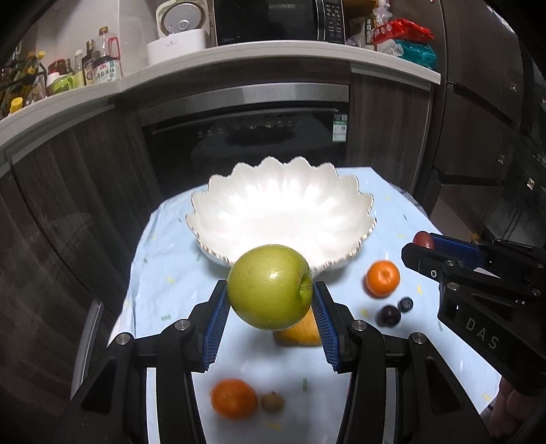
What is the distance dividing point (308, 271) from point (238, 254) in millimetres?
198

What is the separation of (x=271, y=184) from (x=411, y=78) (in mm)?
563

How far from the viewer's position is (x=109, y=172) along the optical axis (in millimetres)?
386

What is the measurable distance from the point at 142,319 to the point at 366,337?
0.28 meters

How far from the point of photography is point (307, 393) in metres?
0.16

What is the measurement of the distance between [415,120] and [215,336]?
77.4cm

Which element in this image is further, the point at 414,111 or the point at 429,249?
the point at 414,111

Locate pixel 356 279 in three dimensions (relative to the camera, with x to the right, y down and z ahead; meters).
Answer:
(0.117, 0.065, 0.266)

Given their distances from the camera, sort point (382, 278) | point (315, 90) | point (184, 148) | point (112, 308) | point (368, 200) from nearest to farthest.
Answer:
point (382, 278), point (368, 200), point (112, 308), point (315, 90), point (184, 148)

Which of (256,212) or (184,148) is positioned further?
(184,148)

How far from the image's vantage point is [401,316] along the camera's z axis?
8.42 inches

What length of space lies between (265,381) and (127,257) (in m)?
0.47

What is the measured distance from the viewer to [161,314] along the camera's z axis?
0.782 feet

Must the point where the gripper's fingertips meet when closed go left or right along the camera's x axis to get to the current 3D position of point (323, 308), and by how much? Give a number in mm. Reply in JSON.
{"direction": "right", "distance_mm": 25}

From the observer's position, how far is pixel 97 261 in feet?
1.09

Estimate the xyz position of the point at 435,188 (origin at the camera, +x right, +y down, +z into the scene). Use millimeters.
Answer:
(593, -158, 575)

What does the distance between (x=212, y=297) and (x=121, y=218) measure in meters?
0.50

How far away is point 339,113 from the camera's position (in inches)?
19.45

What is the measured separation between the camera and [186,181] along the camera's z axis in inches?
23.35

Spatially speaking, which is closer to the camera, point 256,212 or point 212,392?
point 212,392

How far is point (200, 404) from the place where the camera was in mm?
155

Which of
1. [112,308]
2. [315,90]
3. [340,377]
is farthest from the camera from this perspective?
[315,90]

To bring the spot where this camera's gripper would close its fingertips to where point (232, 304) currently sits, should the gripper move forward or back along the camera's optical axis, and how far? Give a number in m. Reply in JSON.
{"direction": "back", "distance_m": 0.027}

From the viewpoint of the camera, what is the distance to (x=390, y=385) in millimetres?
153

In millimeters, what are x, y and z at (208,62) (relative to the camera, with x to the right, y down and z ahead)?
(-144, -394, 352)

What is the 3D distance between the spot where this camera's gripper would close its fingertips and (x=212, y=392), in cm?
12.5

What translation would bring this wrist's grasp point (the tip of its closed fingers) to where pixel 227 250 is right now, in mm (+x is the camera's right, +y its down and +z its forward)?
(-62, -9, 170)
